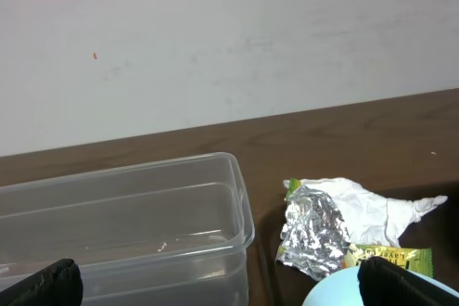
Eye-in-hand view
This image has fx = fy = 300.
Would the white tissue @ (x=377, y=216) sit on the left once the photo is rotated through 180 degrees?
yes
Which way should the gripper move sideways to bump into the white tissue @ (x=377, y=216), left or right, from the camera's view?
right
